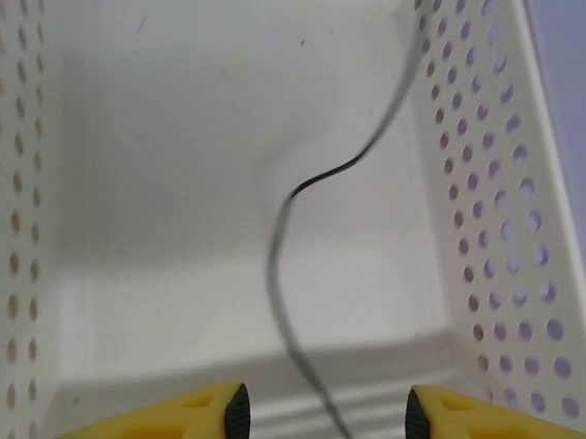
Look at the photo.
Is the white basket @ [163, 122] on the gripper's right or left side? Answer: left
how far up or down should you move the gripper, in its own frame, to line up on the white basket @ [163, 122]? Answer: up 1.6 in
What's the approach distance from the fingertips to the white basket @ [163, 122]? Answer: approximately 5.5 in
